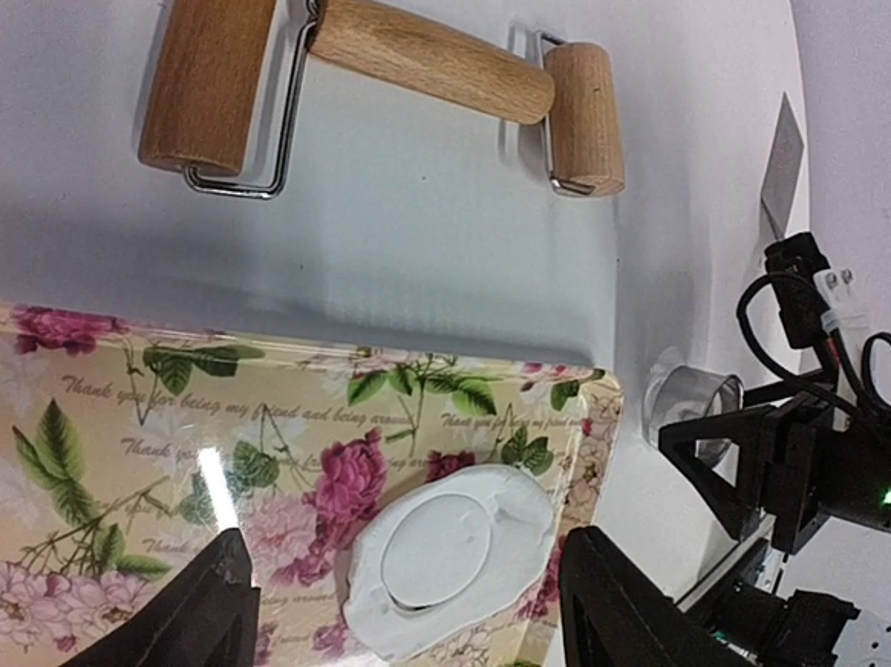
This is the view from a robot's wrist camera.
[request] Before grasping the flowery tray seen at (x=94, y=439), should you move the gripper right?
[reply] No.
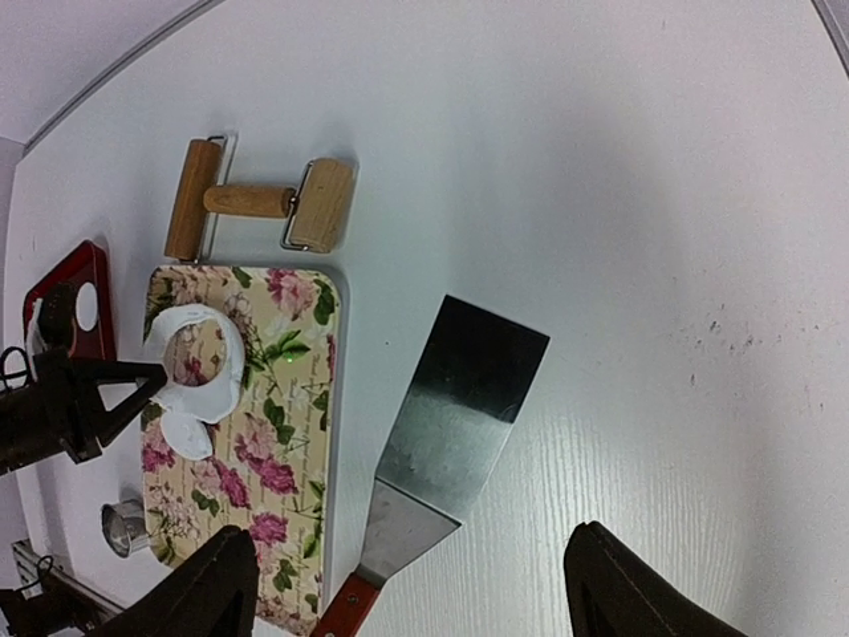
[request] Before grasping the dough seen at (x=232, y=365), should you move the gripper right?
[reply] No.
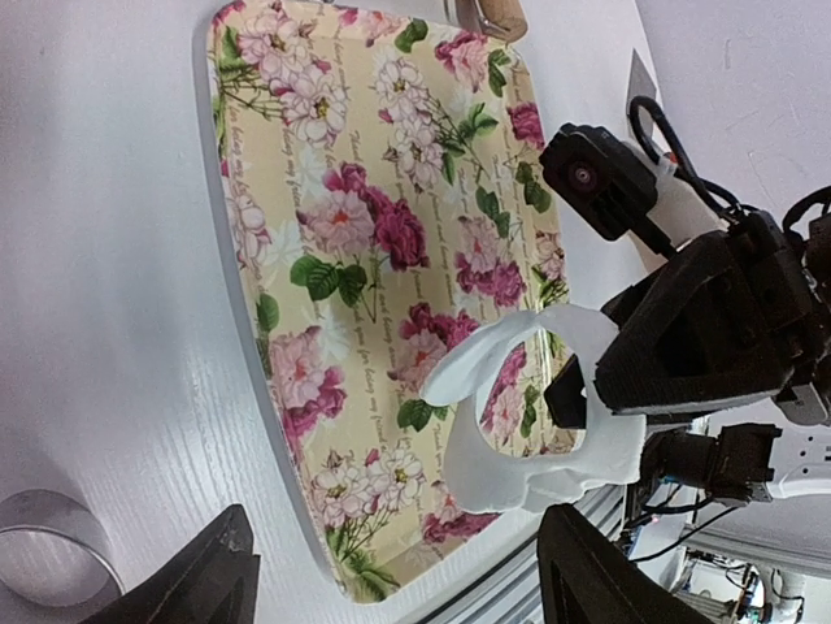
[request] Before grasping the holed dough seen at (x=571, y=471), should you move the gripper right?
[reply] Yes.
